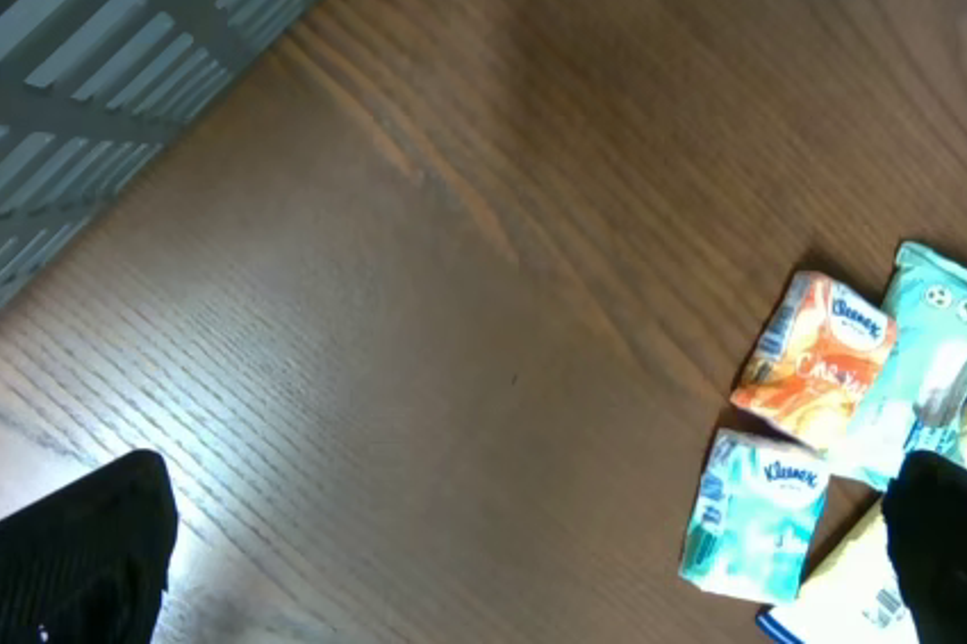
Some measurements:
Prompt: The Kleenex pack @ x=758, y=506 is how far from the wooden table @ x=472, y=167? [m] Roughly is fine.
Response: Approximately 0.20m.

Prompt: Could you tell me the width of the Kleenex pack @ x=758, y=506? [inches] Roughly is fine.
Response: Approximately 2in.

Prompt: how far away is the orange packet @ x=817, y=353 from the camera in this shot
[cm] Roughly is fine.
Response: Approximately 34cm.

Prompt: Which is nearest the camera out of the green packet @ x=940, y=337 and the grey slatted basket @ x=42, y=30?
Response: The grey slatted basket.

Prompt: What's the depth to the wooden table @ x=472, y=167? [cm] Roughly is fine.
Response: Approximately 34cm.

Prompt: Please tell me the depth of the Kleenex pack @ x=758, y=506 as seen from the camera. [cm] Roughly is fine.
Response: Approximately 34cm.

